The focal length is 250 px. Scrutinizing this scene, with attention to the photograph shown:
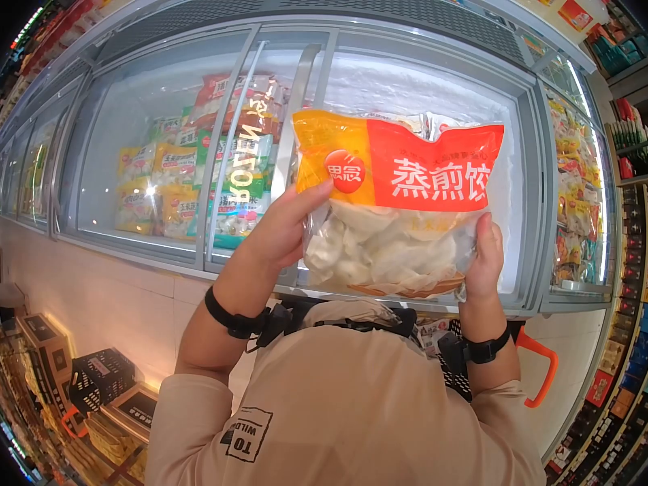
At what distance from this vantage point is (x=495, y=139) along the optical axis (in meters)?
0.200

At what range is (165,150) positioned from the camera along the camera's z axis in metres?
0.719

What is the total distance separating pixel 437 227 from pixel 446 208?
2.2cm

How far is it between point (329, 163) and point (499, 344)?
0.324 meters

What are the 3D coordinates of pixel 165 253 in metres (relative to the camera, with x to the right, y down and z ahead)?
(-0.383, 0.022, 0.516)

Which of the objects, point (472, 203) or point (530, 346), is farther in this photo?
point (530, 346)

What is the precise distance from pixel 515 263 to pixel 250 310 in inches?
26.40

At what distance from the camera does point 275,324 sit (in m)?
0.332

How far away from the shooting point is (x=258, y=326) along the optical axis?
1.046 ft

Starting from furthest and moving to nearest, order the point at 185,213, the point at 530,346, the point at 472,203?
1. the point at 185,213
2. the point at 530,346
3. the point at 472,203

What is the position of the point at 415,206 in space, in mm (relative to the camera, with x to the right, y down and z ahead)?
(83, -33, 214)

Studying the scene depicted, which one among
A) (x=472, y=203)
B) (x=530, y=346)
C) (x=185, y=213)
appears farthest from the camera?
(x=185, y=213)

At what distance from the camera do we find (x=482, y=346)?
0.900 ft

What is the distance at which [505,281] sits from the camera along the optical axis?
57.4cm

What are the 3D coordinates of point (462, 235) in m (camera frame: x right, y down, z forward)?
(0.153, -0.009, 0.246)

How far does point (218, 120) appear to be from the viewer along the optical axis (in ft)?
1.526

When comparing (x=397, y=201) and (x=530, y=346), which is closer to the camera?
(x=397, y=201)

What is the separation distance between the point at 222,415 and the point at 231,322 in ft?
0.396

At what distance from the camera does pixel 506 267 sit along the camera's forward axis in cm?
58.3

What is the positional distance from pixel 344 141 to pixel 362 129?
0.022 m

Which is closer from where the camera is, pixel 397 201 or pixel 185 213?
pixel 397 201

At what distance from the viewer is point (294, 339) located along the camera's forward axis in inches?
12.51

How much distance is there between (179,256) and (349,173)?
0.463 metres
